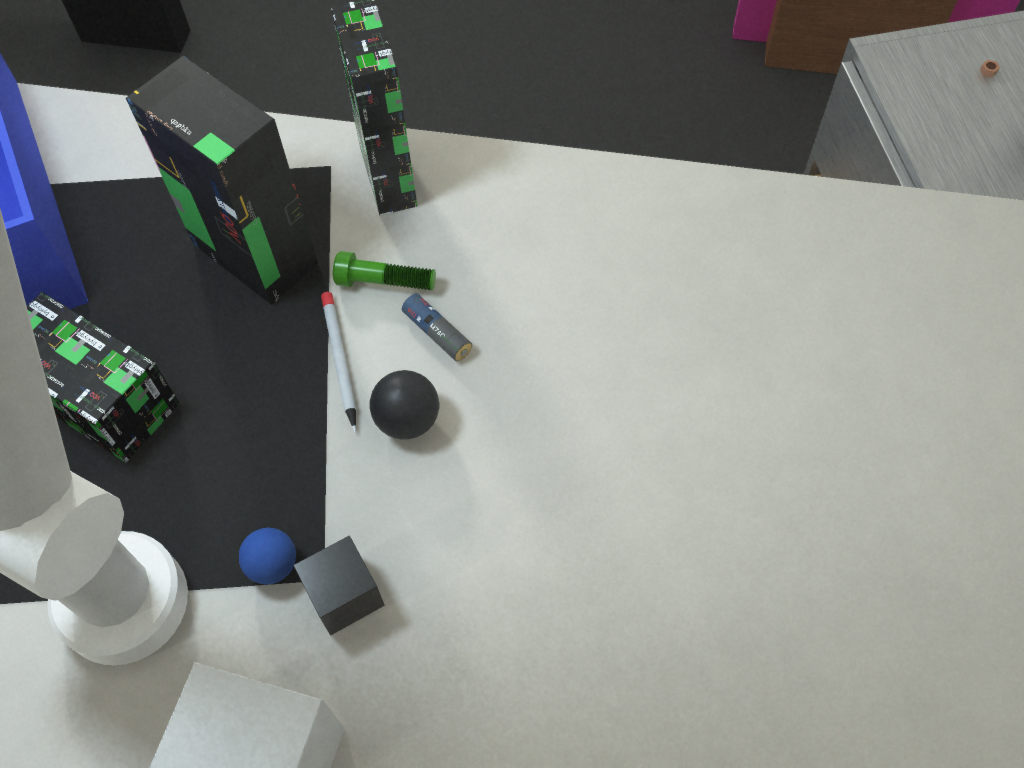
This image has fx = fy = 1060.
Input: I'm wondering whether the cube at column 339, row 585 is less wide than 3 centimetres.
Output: No.
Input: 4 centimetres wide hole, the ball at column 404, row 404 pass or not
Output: No.
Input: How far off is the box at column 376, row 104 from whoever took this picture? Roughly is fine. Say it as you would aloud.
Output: Eighty-seven centimetres.
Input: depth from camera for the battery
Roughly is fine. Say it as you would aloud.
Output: Ninety-one centimetres.
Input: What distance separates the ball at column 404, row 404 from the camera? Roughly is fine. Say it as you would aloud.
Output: Eighty-four centimetres.
